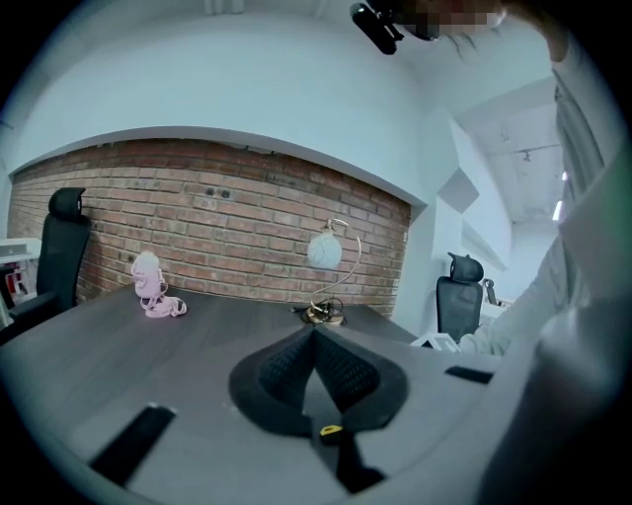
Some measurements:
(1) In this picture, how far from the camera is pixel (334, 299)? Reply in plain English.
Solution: Depth: 76.7 centimeters.
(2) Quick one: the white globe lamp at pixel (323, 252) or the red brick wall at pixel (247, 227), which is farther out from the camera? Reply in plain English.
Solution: Farther: the red brick wall
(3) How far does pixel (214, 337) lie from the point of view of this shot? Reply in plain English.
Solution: That's 32.4 centimeters.
